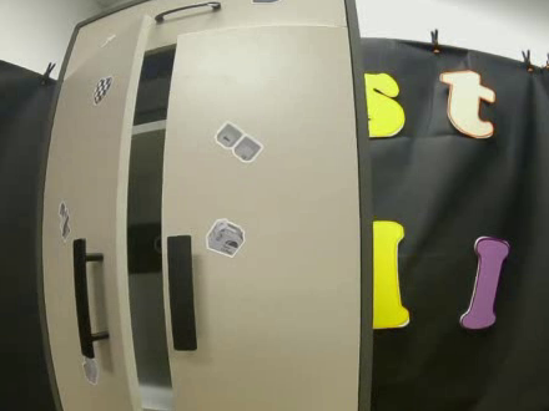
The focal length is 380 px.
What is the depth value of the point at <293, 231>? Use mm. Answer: 420mm
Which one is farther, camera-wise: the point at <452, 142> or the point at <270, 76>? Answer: The point at <452, 142>
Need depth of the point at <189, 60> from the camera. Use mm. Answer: 491mm
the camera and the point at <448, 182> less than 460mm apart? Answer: No
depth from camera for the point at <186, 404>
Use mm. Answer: 387mm
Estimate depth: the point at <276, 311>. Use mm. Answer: 403mm
